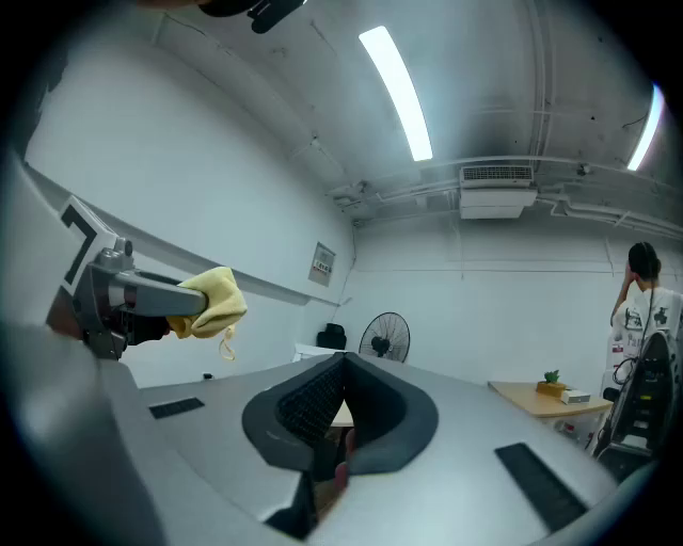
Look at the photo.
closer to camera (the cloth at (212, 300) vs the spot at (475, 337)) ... cloth at (212, 300)
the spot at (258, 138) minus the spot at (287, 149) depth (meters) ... -0.33
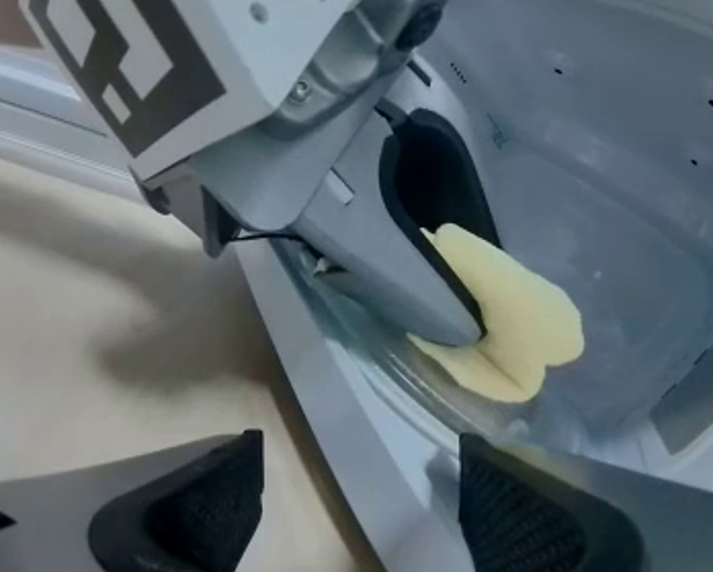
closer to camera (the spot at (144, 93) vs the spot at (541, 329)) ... spot at (144, 93)
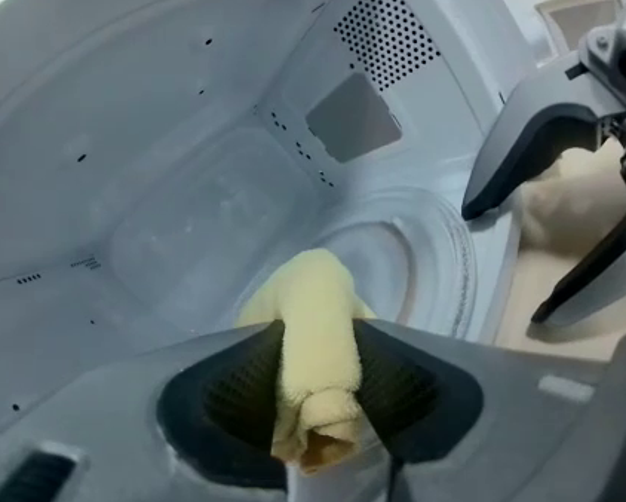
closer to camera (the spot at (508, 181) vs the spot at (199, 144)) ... spot at (508, 181)
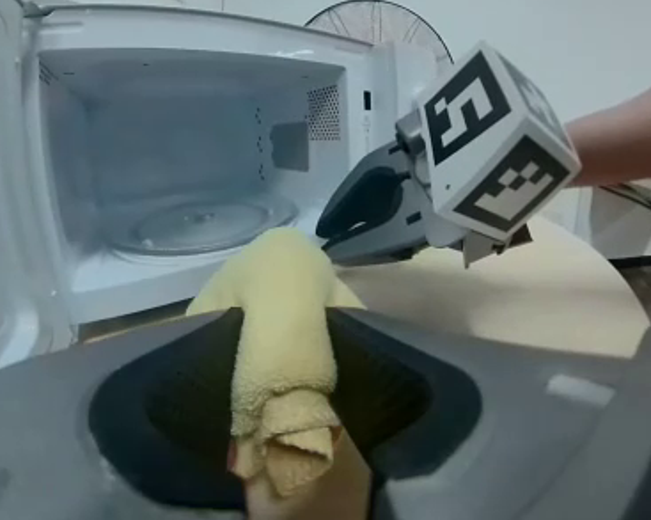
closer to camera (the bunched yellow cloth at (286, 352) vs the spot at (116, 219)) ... bunched yellow cloth at (286, 352)
